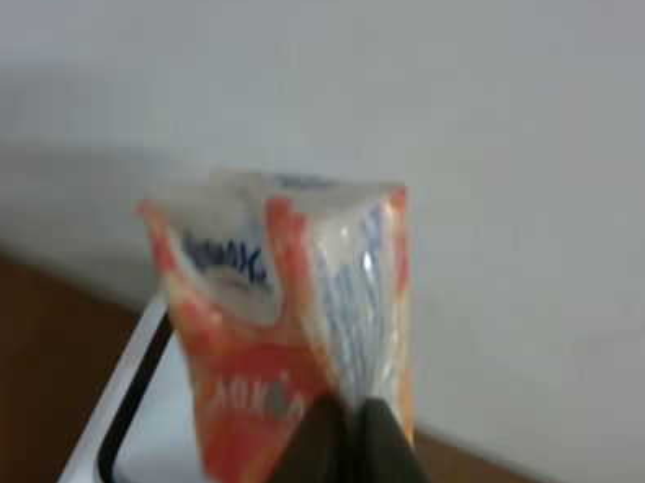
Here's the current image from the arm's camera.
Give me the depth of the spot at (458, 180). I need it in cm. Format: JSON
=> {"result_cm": 23.1}
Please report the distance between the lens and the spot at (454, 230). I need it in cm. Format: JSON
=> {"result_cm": 24.8}
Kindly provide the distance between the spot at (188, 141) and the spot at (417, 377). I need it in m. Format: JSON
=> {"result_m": 0.188}
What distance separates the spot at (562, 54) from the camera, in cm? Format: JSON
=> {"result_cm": 19.1}
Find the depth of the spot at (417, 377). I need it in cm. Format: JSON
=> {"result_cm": 31.7}
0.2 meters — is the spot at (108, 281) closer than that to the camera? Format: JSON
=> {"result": false}
